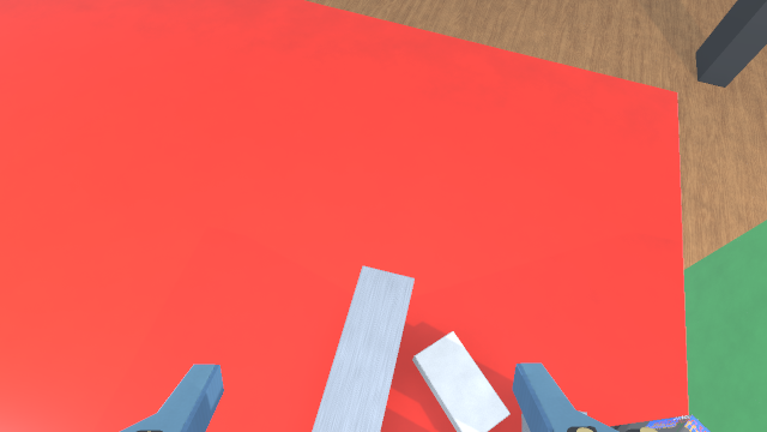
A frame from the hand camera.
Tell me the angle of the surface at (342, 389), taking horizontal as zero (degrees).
0 degrees
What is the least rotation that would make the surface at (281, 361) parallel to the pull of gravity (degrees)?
90 degrees
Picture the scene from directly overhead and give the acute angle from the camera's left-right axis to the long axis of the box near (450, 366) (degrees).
58 degrees
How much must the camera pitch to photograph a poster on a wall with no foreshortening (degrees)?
59 degrees
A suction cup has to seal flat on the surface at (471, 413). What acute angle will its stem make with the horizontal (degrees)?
90 degrees
